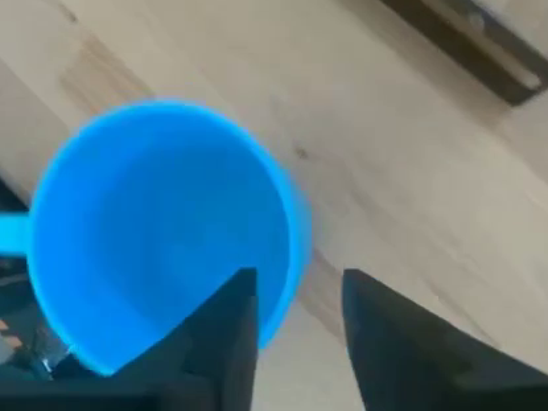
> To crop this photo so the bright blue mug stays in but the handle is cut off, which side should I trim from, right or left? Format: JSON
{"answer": "left"}
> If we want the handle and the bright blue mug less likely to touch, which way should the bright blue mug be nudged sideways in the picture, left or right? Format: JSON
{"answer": "right"}
